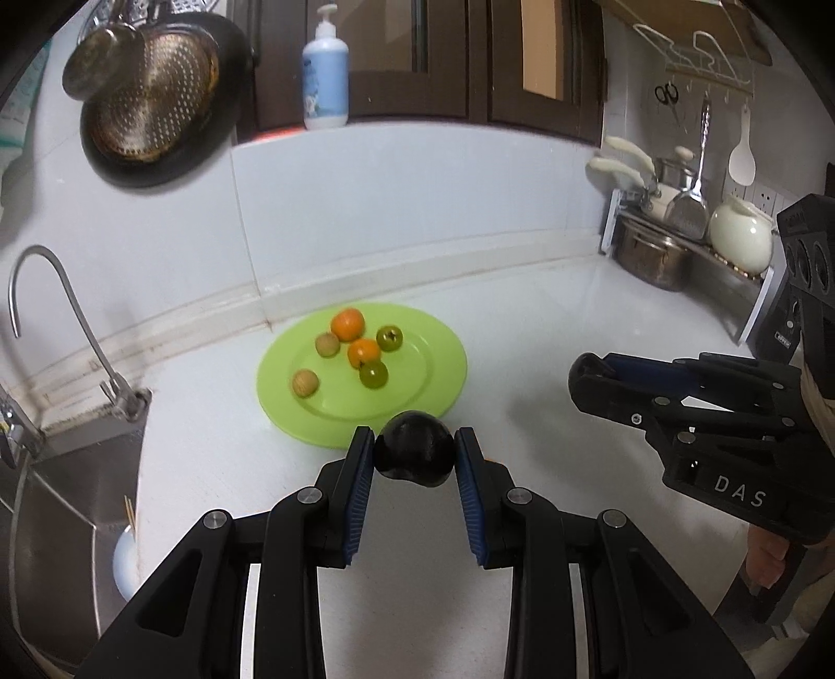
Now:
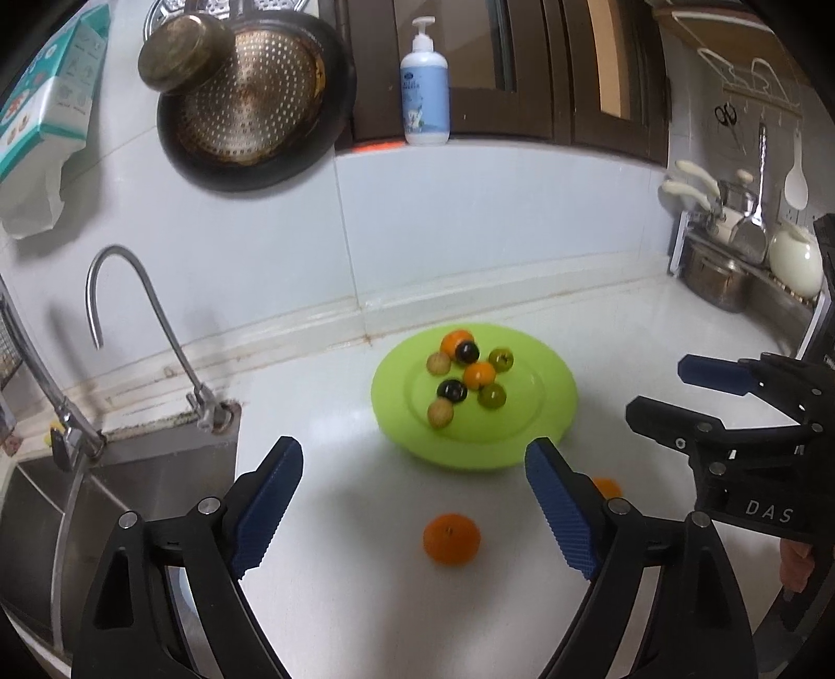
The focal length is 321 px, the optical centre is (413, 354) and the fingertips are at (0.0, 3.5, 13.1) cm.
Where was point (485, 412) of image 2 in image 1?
[366, 390]
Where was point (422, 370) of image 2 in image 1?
[311, 351]
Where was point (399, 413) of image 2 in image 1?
[281, 394]
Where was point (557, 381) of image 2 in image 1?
[448, 359]
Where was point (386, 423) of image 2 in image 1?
[269, 406]
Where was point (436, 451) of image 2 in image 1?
[312, 431]
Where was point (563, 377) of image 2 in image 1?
[455, 355]
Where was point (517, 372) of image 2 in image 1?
[408, 350]
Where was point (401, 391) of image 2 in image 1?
[286, 374]
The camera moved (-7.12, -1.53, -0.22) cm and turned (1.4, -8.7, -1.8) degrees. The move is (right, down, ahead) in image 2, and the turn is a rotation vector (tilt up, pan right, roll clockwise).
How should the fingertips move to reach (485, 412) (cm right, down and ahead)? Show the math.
Same point in image 1: (366, 390)
Lens distortion: small
Corrected for the turn = (366, 390) rotated by (-1.4, 8.7, 1.8) degrees = (414, 397)
Disparity in x = 414 - 485 = -71 px
Pixels from centre = 414 - 413 = 1 px
Depth = (focal length * move right - pixels from centre * move ahead) / disparity = (321 * (-7.12) - 1 * (-0.22)) / (-71) = (-2285.52 - (-0.22)) / (-71) = -2285.3 / (-71) = 32.2 cm
Right of the camera: about 7.4 cm
Down from the camera: about 6.0 cm
From the fingertips = (right, down, depth) - fingertips = (7.4, 6.0, 32.2) - (0.0, 3.5, 13.1) = (7.4, 2.5, 19.1) cm
Between the fingers? no
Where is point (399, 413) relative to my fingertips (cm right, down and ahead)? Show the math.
Same point in image 1: (281, 394)
Lens distortion: too large to triangulate
Depth by eye: about 31.2 cm
Right of the camera = (x - centre x) * depth / focal length = (399 - 413) * 31.2 / 321 = -1.4 cm
Down from the camera = (y - centre y) * depth / focal length = (413 - 354) * 31.2 / 321 = 5.7 cm
From the fingertips = (right, down, depth) - fingertips = (-1.4, 5.7, 31.2) - (0.0, 3.5, 13.1) = (-1.4, 2.2, 18.1) cm
Between the fingers? no
